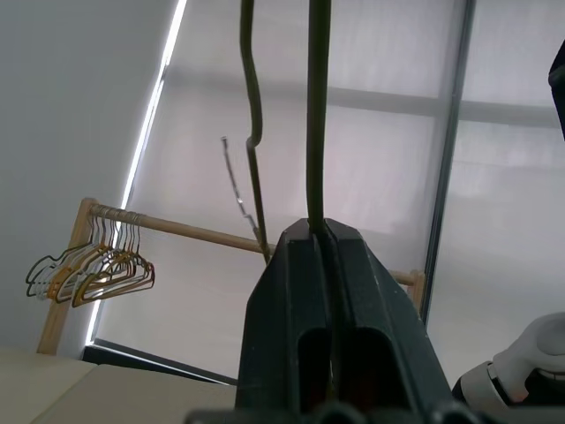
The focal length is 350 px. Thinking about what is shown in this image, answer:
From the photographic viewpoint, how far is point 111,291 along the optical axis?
2.816 feet

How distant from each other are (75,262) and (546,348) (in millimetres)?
886

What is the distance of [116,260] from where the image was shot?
876 mm

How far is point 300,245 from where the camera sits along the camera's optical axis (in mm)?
78

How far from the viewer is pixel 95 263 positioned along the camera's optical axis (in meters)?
0.86

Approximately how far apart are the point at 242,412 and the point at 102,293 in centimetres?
90.2

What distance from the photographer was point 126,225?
2.965ft

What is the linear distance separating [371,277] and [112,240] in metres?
0.94

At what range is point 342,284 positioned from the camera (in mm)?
67

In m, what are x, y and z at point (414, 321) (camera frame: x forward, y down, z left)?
(0.066, 0.021, -0.025)

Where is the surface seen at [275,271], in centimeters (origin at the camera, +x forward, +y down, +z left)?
(7.4, 1.3, 0.2)

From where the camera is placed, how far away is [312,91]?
0.211 ft

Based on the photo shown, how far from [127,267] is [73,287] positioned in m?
0.16

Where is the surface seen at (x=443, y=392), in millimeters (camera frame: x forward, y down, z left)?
(61, 32, -28)

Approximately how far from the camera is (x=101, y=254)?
86.2 cm

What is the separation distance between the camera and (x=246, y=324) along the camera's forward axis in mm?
67
